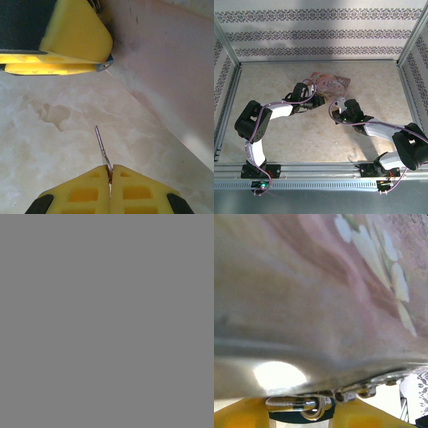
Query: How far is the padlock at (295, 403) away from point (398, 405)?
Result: approximately 604 mm
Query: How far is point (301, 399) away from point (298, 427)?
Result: approximately 172 mm
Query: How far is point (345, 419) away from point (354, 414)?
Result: approximately 4 mm
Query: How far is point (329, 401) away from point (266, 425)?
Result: approximately 24 mm
